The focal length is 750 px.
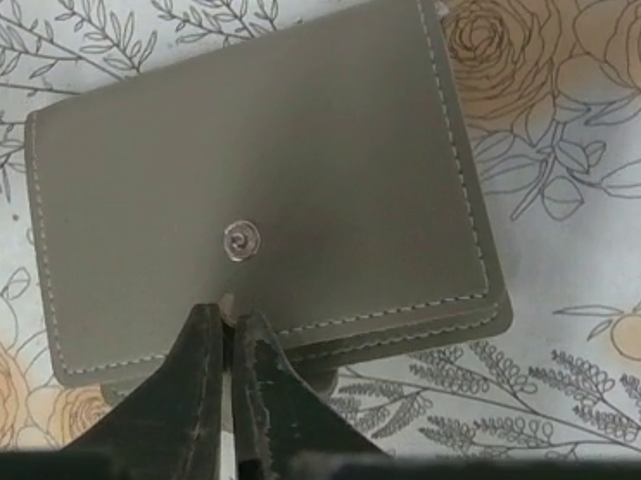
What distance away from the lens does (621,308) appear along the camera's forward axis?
0.589ft

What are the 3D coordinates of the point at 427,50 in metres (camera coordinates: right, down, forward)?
(0.022, -0.040, 0.160)

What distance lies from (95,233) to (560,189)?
10.8 cm

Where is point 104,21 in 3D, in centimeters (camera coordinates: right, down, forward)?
(-5.7, -5.8, 19.2)

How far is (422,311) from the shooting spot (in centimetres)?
15.5

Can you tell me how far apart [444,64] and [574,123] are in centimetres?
3.8

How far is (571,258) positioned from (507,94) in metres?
0.04

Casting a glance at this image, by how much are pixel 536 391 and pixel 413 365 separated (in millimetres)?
29

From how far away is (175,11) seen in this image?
18.9 centimetres

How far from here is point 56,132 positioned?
0.17 m

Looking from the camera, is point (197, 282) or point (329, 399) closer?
point (197, 282)

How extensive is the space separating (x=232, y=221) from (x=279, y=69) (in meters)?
0.04

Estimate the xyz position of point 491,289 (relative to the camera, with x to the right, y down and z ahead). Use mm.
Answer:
(33, 10, 153)

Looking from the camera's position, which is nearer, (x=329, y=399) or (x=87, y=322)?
(x=87, y=322)

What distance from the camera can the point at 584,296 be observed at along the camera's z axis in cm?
18.1

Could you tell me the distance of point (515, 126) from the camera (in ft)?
0.59

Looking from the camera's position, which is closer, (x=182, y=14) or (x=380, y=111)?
(x=380, y=111)

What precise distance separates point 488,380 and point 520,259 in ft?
0.10

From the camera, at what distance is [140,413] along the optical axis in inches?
3.48

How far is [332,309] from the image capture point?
15.8cm

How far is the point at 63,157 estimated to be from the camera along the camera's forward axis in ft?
0.57
